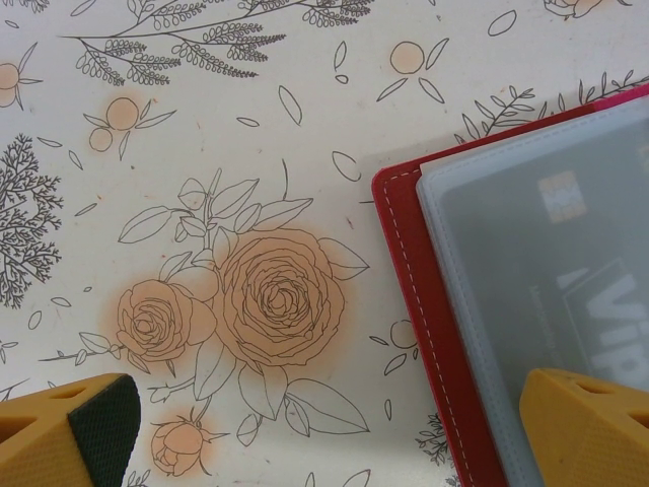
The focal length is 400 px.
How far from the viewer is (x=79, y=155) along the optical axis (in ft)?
0.43

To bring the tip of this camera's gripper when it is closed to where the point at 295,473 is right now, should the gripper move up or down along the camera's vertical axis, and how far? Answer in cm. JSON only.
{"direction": "down", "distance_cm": 3.3}

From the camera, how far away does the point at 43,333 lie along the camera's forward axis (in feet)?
0.44

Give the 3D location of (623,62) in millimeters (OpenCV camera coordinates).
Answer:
(76, -46, 100)

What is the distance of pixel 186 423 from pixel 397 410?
0.215 feet

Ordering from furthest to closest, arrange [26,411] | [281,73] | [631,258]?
[281,73] → [631,258] → [26,411]

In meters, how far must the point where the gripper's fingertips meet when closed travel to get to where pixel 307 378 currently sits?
0.02

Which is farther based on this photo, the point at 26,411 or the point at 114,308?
the point at 114,308

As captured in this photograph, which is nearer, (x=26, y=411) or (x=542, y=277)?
(x=26, y=411)

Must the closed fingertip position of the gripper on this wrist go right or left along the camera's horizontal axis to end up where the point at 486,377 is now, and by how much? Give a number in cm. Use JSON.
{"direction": "right", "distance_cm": 4.1}

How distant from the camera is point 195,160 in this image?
0.403ft

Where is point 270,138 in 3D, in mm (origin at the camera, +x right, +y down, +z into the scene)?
(-15, -31, 118)

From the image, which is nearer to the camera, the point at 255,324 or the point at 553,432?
the point at 553,432

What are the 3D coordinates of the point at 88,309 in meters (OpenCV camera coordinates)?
(-0.076, 0.022, 0.131)

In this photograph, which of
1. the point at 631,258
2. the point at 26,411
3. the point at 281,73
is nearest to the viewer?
the point at 26,411

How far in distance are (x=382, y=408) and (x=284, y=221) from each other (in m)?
0.06

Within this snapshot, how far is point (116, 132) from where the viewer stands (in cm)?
12.8

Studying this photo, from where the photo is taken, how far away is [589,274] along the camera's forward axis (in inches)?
3.82

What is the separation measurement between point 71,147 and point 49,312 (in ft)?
0.18

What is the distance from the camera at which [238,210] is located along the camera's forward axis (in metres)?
0.12

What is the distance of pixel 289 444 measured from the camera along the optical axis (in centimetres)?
11.8

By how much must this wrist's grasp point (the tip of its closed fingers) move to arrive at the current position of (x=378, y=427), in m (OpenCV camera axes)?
(0.015, 0.017, 0.019)

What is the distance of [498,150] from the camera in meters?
0.10

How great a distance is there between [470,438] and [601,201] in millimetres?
69

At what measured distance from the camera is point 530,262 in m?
0.10

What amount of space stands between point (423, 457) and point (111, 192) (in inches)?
4.89
